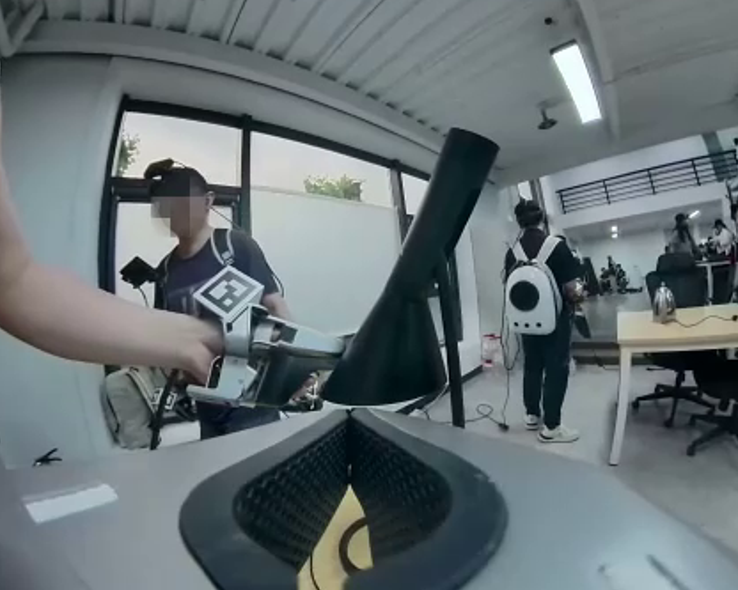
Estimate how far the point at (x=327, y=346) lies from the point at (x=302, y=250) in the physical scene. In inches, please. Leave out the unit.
73.4

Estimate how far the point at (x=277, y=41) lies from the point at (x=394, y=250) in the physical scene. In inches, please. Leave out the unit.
83.2

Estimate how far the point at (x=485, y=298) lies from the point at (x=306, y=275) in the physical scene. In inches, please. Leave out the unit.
82.5

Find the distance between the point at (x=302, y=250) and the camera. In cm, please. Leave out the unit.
207.0

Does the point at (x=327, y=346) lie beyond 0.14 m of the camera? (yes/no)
yes

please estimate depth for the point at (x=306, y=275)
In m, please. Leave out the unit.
2.084

